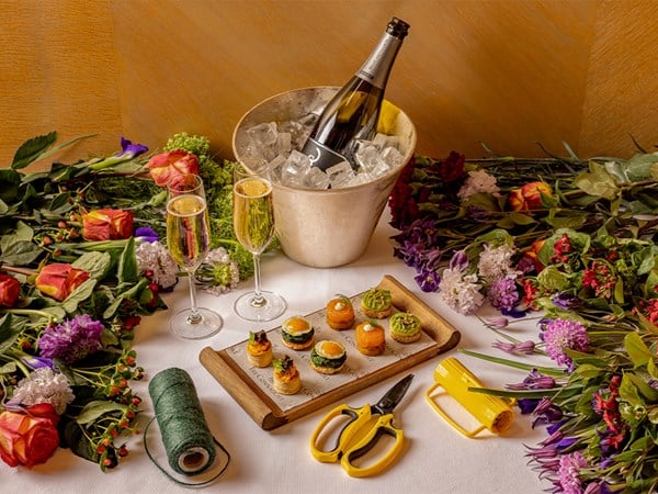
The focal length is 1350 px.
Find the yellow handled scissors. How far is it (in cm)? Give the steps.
Location: (362, 433)
Edges: (321, 461), (412, 378)
Size in the image = sqrt((412 - 321)**2 + (461 - 378)**2) = 123 px
Physical size ~ 13.2 cm
Depth = focal length * physical size / size in the image = 1350 * 13.2 / 123 = 144.9 cm
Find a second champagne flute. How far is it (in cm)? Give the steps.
Location: (254, 236)
Edges: (250, 160), (260, 320)
Size in the image = sqrt((260 - 250)**2 + (320 - 160)**2) = 160 px
Physical size ~ 18.3 cm
Depth = focal length * physical size / size in the image = 1350 * 18.3 / 160 = 154.4 cm
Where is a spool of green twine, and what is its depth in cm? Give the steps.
Location: (181, 422)
Edges: (166, 369), (196, 473)
Size in the image = sqrt((196 - 166)**2 + (473 - 369)**2) = 108 px
Physical size ~ 11.4 cm
Depth = focal length * physical size / size in the image = 1350 * 11.4 / 108 = 142.5 cm
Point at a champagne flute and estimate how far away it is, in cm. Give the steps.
Location: (189, 251)
Edges: (184, 175), (195, 337)
Size in the image = sqrt((195 - 184)**2 + (337 - 175)**2) = 162 px
Physical size ~ 18.3 cm
Depth = focal length * physical size / size in the image = 1350 * 18.3 / 162 = 152.5 cm
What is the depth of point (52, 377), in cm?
145.2
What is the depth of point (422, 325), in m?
1.595
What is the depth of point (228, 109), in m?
1.891
